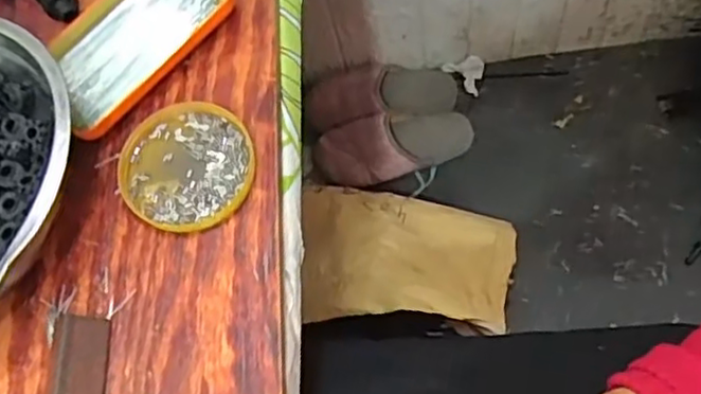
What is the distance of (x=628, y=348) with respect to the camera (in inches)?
19.37

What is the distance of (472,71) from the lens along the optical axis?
1.313m

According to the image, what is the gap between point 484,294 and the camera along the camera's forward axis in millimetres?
1058

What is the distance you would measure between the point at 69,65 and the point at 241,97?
129 millimetres

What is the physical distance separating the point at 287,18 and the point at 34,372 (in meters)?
0.288

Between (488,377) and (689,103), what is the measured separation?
1.004m

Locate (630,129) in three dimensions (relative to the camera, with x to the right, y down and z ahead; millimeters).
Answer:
(504, -121, 1268)

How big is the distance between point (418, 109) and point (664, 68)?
0.465 metres

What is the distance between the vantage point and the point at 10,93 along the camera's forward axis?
453mm

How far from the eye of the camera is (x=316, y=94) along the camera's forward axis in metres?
1.303

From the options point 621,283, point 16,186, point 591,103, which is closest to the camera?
point 16,186

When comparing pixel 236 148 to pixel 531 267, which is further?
pixel 531 267

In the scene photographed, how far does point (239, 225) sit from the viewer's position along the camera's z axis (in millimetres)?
426

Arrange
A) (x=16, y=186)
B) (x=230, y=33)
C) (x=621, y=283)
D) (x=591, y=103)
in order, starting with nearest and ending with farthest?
(x=16, y=186) → (x=230, y=33) → (x=621, y=283) → (x=591, y=103)

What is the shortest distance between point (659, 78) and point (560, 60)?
0.592ft

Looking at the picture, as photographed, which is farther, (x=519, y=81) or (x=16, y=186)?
(x=519, y=81)

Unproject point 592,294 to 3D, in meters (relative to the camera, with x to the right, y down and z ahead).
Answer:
(0.398, 0.161, 1.158)

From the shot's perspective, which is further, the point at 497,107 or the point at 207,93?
the point at 497,107

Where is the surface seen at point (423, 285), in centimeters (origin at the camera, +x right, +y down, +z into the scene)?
(10.3, 12.5, 99.6)

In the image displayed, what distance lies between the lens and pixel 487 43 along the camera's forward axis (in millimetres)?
1277

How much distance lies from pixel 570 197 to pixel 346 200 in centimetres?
40.1

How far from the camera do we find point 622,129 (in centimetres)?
126.3

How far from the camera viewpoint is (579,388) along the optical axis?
0.465m
